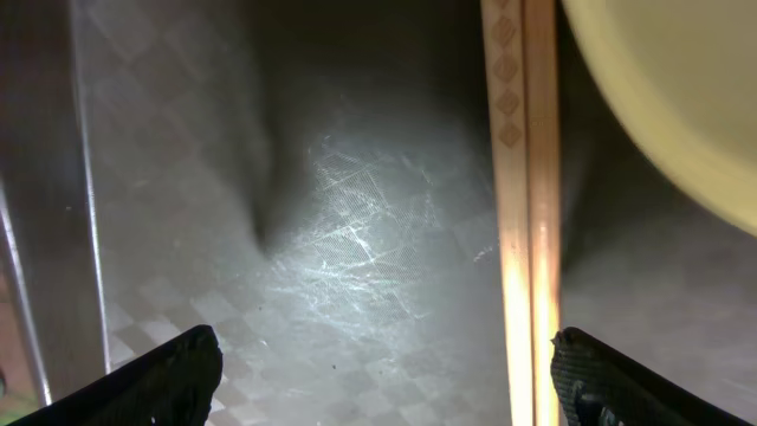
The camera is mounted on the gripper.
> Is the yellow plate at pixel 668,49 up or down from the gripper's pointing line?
It's up.
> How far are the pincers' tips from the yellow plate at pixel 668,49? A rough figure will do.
4 inches in a straight line.
